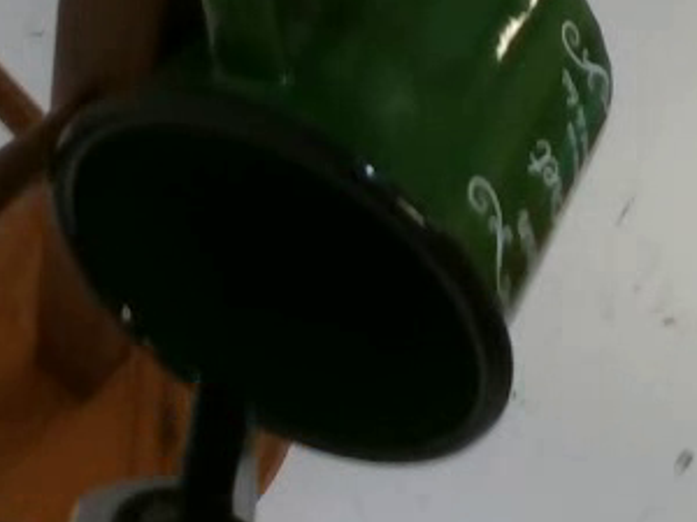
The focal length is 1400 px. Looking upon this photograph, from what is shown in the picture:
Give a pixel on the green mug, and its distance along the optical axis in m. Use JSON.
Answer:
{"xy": [375, 184], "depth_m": 0.221}

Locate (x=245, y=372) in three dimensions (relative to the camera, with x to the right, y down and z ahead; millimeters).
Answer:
(-20, 22, 280)

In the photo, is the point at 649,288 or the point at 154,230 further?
the point at 649,288

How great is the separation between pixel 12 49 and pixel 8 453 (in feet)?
0.526

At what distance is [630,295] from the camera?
20.84 inches

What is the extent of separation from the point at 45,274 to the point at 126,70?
138mm

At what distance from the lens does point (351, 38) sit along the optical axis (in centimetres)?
23.3

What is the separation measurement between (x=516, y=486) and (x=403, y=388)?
0.241m

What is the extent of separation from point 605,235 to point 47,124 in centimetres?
30.9

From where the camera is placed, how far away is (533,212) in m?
0.246

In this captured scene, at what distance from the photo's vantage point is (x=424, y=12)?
23.9 centimetres

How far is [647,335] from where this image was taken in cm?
52.4

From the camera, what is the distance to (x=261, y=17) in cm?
22.1

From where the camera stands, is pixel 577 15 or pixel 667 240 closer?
pixel 577 15

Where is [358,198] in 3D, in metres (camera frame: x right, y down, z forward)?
(0.002, -0.010, 0.223)

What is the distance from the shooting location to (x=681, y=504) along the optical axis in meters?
0.499

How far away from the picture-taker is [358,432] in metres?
0.271

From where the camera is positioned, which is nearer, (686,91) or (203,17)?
(203,17)
